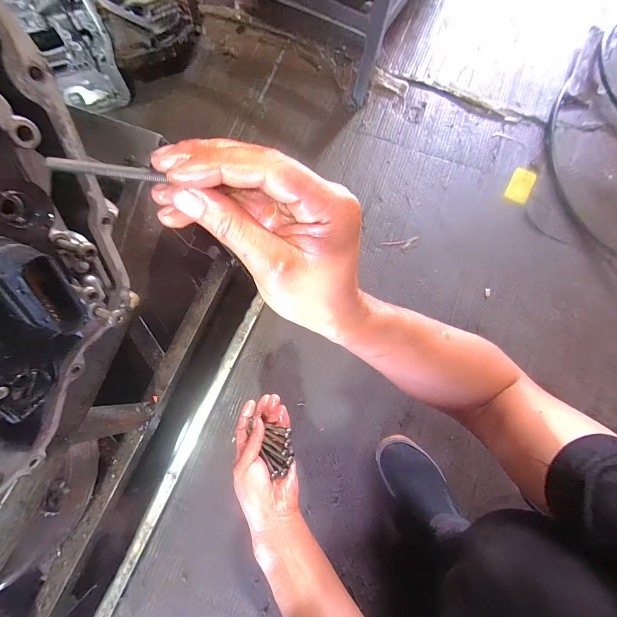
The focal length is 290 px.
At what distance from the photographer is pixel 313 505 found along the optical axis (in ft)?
1.821

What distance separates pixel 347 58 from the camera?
73.7 centimetres

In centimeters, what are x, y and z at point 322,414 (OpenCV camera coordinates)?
(2.9, 21.2, 58.9)

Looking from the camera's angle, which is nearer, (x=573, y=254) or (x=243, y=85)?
(x=573, y=254)

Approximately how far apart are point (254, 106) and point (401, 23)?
1.581ft

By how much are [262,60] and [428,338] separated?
2.899 ft

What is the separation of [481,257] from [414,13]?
75.8cm

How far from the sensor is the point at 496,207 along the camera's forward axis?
2.189 feet

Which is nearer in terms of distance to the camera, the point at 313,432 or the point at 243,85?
the point at 313,432

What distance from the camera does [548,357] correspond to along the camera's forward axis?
0.607 m

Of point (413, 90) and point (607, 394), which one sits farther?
point (413, 90)

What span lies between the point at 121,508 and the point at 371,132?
0.942 metres

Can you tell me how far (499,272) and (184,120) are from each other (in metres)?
0.803

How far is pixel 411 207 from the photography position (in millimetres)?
681

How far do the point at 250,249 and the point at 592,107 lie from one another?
1.085 m

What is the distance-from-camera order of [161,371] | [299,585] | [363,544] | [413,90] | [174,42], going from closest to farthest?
1. [299,585]
2. [161,371]
3. [363,544]
4. [174,42]
5. [413,90]

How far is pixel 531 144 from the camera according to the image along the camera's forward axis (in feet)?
2.420

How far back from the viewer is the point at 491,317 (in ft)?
2.056

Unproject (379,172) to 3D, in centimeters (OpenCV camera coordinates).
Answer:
(17.0, -32.4, 70.0)

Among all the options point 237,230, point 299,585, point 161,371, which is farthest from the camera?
point 161,371

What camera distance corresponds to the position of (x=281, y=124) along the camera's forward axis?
73.0 cm

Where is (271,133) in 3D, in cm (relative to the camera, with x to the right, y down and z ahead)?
(-9.2, -43.3, 72.7)

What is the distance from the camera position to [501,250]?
63.2cm
